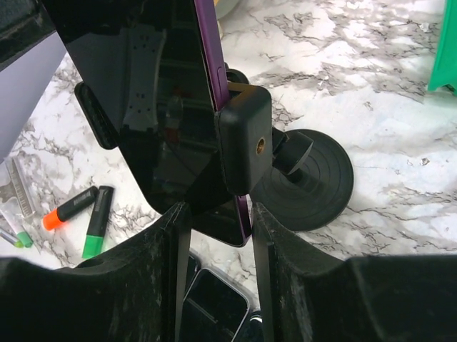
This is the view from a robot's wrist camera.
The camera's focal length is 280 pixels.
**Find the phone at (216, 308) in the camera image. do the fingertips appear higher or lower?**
Higher.

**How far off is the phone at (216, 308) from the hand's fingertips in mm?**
198mm.

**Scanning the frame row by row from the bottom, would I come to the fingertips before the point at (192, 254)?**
No.

